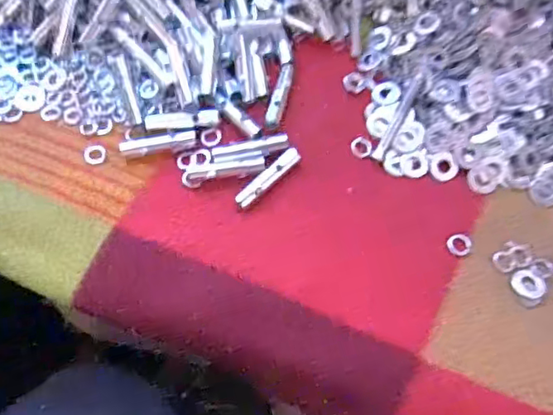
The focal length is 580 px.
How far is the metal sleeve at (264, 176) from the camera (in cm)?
32.6
